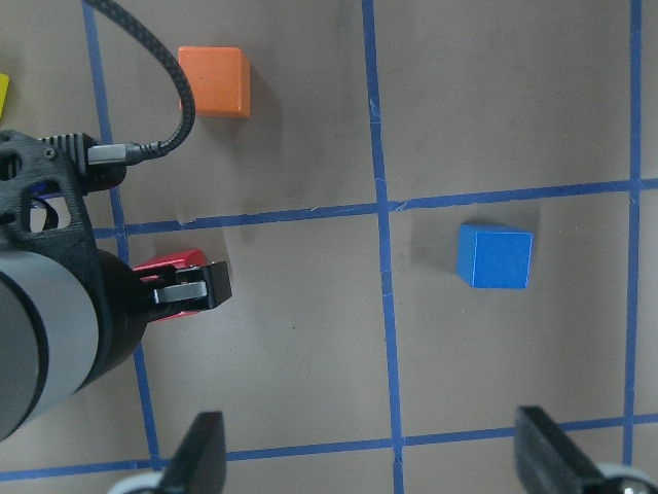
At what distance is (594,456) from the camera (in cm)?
49.1

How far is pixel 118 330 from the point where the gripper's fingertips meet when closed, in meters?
0.14

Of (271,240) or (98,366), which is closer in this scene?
(98,366)

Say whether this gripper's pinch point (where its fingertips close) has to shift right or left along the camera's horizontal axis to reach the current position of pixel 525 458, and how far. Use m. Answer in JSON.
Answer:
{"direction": "right", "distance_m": 0.044}

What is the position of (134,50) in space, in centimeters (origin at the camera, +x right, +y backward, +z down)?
(-17.3, -42.0, -17.2)

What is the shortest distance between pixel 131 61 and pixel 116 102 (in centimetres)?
3.8

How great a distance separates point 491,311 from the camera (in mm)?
464

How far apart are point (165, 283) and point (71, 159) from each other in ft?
0.30

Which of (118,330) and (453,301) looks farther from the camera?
(453,301)

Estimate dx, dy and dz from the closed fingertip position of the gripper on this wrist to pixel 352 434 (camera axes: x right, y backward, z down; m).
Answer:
(0.009, -0.324, 0.132)

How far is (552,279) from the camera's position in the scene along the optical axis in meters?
0.46

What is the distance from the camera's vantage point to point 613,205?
1.467ft

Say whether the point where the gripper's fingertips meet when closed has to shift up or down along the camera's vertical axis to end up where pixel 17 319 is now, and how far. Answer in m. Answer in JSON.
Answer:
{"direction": "up", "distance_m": 0.032}

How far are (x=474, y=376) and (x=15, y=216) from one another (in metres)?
0.41

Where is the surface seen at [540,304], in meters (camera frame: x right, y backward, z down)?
(0.202, -0.463, 0.055)

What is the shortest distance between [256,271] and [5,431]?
29.2 centimetres

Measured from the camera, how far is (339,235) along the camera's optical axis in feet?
1.47

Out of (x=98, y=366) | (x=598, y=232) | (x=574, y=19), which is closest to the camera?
(x=98, y=366)

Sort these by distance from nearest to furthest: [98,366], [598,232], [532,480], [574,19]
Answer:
[532,480] → [98,366] → [574,19] → [598,232]

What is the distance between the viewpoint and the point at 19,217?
22.3cm

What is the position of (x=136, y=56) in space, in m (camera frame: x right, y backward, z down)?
(-0.172, -0.421, -0.168)

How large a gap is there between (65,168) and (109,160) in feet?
0.08

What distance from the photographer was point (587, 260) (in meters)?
0.46

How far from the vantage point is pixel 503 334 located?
0.47 meters

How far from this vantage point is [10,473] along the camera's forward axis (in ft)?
1.60

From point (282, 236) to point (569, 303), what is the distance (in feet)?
0.93
